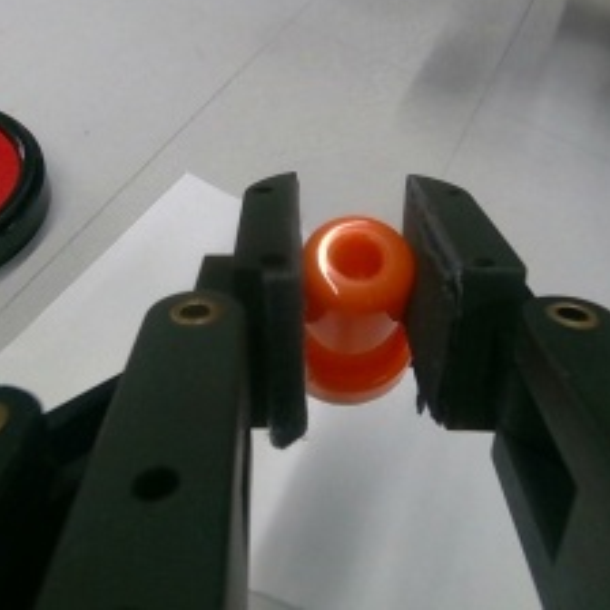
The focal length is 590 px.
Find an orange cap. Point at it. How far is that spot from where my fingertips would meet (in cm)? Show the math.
Where the fingertips would meet: pixel (336, 257), depth ≈ 10.8 cm
Orange cap: pixel (355, 251), depth ≈ 9.7 cm
Ahead = object depth − fingertip depth = 9.7 − 10.8 = -1.1 cm
Right of the fingertips ≈ 0.3 cm
Down from the fingertips ≈ -0.1 cm
Distance = √(ahead² + right² + down²) = √((-1.1)² + 0.3² + (-0.1)²) = 1.1 cm
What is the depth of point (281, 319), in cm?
7.7
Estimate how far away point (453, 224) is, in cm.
8.8
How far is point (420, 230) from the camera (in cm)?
9.3
